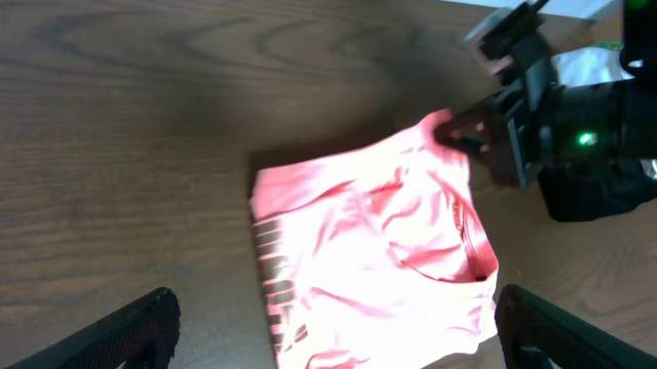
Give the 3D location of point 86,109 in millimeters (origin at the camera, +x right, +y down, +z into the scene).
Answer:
(-231, -72, 311)

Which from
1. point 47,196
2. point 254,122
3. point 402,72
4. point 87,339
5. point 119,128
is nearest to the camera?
point 87,339

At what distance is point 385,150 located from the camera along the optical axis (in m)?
0.357

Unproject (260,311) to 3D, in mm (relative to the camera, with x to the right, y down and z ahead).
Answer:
(-68, 121, 319)

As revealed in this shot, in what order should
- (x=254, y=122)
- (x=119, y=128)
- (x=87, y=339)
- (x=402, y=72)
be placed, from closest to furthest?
1. (x=87, y=339)
2. (x=119, y=128)
3. (x=254, y=122)
4. (x=402, y=72)

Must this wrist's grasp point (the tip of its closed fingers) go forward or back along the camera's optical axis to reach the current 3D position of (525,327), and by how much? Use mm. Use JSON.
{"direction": "back", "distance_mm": 25}

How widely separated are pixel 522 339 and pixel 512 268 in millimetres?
453

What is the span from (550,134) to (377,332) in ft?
0.756

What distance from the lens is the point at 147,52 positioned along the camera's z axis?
350 mm

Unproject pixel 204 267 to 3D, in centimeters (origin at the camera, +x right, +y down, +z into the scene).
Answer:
(-11.9, 7.7, 31.2)

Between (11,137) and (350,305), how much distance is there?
33.3cm

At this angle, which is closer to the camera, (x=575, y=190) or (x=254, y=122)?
(x=254, y=122)

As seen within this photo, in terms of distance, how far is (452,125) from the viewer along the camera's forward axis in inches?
12.84

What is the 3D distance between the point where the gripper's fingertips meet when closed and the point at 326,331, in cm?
24.4

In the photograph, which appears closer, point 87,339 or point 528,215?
point 87,339

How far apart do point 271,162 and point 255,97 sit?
0.264 ft

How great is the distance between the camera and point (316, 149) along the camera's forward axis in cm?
39.6

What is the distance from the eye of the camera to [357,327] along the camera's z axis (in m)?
0.318

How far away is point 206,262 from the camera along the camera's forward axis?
0.314 meters

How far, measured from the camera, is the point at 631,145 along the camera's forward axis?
0.219 metres

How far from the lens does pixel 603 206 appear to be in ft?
1.653

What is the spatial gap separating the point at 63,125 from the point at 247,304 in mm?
236

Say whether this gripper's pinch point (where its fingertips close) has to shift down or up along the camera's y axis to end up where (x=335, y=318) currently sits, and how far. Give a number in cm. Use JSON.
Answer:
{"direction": "down", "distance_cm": 9.2}

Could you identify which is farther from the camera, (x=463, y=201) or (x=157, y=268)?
(x=463, y=201)

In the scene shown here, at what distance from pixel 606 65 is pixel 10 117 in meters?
0.727

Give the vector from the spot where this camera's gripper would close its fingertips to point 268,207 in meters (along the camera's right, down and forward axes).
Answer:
(-0.061, -0.012, 0.234)

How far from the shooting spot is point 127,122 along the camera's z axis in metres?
0.322
